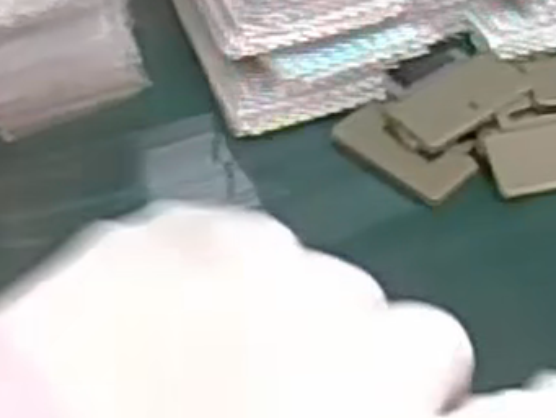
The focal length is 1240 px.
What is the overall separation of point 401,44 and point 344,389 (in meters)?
0.55

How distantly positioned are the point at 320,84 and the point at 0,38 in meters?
0.21

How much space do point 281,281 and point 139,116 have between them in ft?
1.92

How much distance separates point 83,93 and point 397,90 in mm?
200

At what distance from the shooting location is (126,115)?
0.82 metres

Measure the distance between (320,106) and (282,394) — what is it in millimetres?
542

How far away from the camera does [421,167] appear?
735 mm

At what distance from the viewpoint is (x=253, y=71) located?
0.77 metres

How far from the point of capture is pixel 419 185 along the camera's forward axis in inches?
28.58

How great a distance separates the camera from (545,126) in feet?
2.42

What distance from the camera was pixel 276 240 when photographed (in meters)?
0.26

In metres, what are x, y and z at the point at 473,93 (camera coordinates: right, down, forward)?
(0.120, -0.070, 0.753)

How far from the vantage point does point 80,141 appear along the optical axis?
817mm

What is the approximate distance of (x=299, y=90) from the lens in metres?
0.76

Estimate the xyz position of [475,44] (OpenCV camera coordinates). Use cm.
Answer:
(13.0, -10.7, 81.1)

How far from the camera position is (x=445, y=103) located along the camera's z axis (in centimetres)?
75.3

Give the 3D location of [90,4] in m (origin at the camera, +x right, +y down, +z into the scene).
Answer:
(-0.093, -0.101, 0.623)
